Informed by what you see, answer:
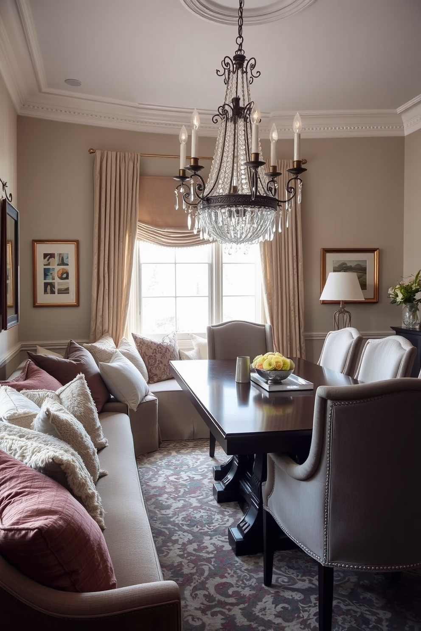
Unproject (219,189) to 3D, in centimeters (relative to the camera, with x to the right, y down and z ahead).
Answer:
(5, -78, 295)

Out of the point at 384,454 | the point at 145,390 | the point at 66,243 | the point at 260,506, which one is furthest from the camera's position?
the point at 66,243

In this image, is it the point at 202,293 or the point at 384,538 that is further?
the point at 202,293

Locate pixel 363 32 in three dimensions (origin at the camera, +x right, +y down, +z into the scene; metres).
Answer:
(1.05, -1.94, 3.27)

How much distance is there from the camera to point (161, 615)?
1126 mm

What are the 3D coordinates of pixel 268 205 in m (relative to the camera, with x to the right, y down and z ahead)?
(0.32, -0.62, 2.67)

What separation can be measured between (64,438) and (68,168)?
3371 mm

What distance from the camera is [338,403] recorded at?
5.12ft

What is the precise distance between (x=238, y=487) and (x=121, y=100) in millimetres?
3515

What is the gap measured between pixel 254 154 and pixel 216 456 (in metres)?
2.49

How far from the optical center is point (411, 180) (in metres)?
4.95

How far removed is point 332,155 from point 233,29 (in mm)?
2113

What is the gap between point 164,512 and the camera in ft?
9.30

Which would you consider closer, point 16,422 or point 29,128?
point 16,422

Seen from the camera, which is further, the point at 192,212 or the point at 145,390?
the point at 192,212

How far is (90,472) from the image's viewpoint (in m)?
2.01

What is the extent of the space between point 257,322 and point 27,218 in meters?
2.42

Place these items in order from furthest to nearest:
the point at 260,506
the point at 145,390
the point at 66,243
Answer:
the point at 66,243 > the point at 145,390 > the point at 260,506

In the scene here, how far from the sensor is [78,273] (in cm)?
457

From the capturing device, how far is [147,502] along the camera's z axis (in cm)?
298

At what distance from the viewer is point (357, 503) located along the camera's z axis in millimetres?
1632

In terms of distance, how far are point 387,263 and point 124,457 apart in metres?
3.77

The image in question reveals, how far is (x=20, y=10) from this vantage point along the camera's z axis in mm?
2902
